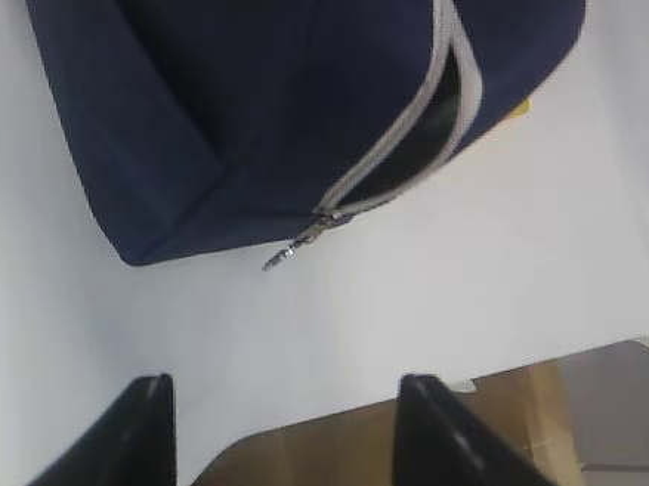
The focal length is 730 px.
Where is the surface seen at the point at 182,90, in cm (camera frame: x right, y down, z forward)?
(-5.2, -5.6, 26.5)

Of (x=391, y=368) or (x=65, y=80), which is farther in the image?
(x=391, y=368)

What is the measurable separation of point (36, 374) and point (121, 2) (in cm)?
17.3

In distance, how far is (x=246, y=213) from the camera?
283 mm

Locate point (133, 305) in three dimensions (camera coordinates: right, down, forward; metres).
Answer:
(-0.095, 0.031, 0.359)

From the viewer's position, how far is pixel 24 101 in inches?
13.94

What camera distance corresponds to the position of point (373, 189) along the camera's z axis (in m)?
0.30

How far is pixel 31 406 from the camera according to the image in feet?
1.07

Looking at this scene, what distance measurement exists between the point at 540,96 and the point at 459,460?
486mm

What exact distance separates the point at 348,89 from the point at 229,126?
1.71 inches

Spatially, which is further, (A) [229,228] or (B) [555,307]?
(B) [555,307]

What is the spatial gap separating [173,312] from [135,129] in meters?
0.11

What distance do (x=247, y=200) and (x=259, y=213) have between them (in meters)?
0.02

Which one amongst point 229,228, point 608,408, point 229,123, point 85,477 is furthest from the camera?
point 608,408

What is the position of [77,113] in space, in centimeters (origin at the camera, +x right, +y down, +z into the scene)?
(-11.1, -5.9, 32.2)

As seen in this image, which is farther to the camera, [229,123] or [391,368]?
[391,368]

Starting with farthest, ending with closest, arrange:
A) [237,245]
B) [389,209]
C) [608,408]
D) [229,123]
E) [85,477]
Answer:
[608,408], [389,209], [237,245], [229,123], [85,477]

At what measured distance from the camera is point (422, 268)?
452 mm

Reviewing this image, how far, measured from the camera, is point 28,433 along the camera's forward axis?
0.32 meters

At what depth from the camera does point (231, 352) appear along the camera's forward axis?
38.0 centimetres

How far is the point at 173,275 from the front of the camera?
1.221ft

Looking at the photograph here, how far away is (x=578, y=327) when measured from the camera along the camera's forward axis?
1.649ft

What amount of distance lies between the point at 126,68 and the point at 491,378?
0.30 m
